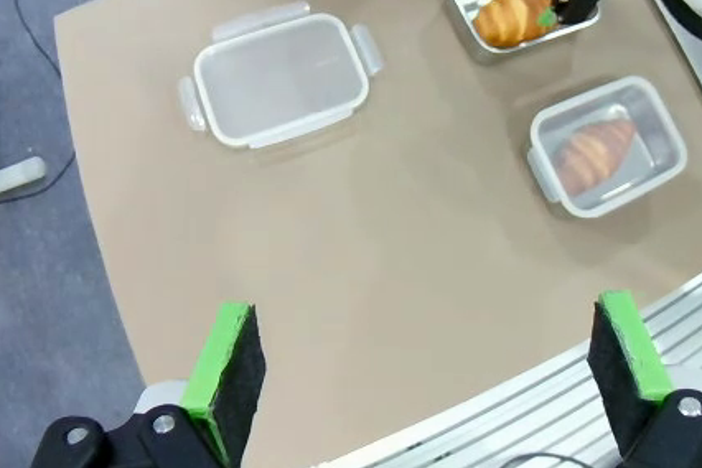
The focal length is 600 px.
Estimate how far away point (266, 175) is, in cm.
63.6
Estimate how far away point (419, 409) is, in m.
0.59
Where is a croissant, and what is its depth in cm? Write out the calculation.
Location: (594, 154)
Edge pixels: (584, 126), (609, 177)
Span in the image = sqrt((609 - 584)^2 + (177 - 126)^2) = 57 px
True span: about 6.7 cm
Depth = focal length * true span / span in the image = 600 * 6.7 / 57 = 70.5 cm
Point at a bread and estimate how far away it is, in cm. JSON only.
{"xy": [510, 22], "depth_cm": 71.1}
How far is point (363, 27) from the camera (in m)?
0.71
